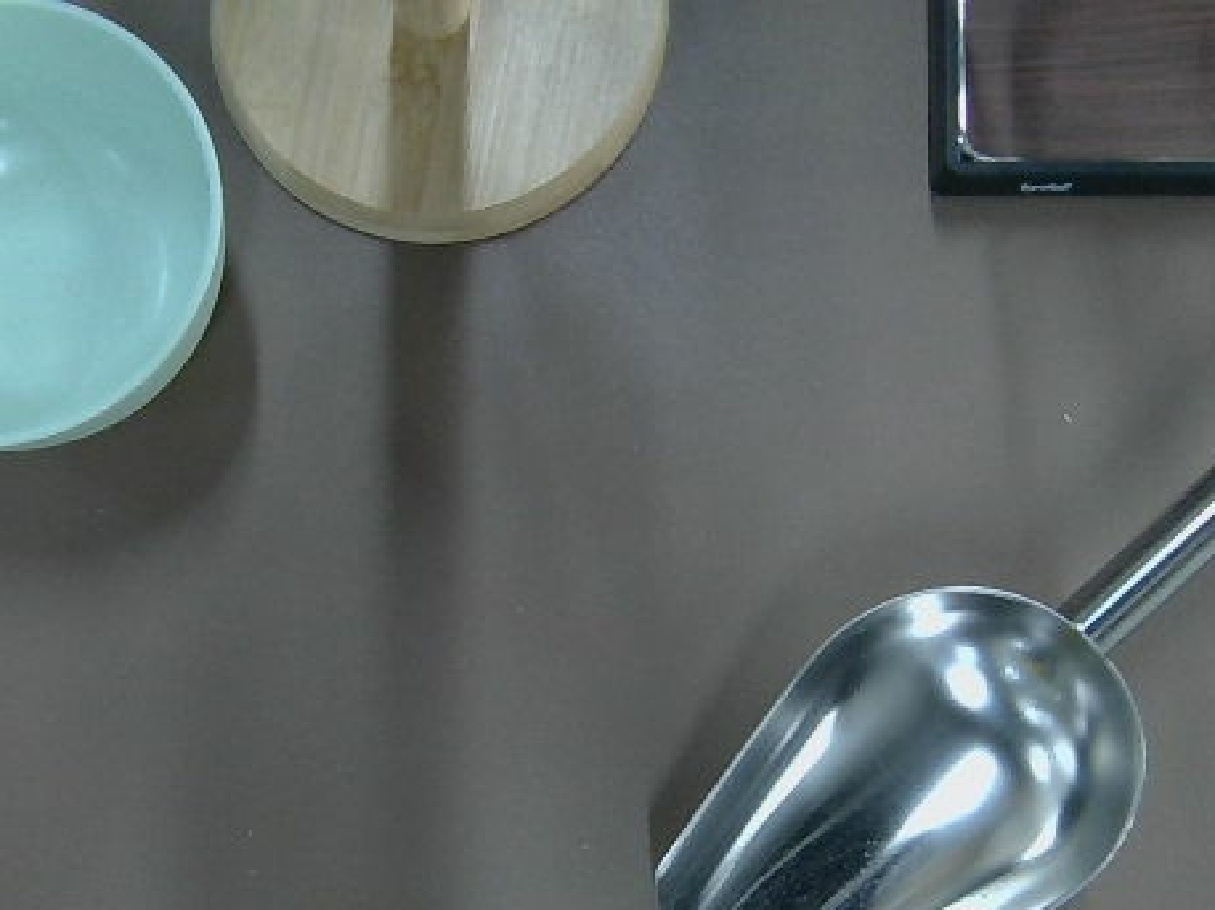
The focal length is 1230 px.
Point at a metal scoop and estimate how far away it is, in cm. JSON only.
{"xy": [908, 810], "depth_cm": 35.9}
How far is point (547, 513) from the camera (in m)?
0.39
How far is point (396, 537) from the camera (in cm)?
39.5
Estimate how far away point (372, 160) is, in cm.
39.6
